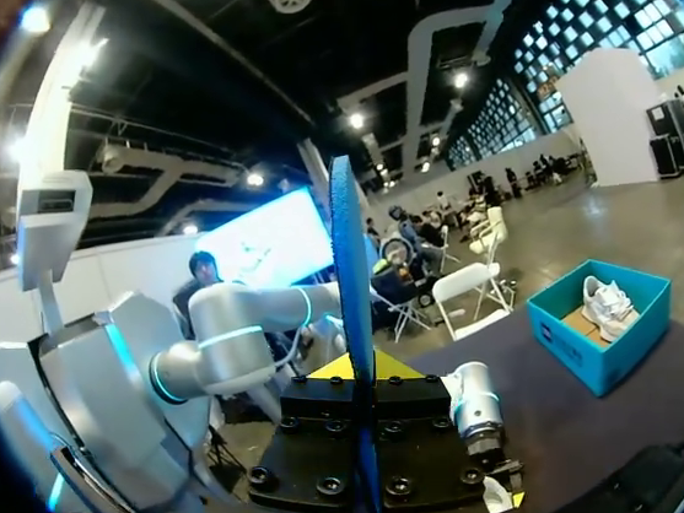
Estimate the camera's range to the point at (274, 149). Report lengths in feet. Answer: 18.8 ft
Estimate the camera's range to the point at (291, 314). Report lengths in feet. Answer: 1.7 ft
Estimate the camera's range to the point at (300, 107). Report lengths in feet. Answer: 16.0 ft
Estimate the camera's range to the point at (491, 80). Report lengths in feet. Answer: 17.1 ft
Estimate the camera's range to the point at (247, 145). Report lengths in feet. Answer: 17.1 ft
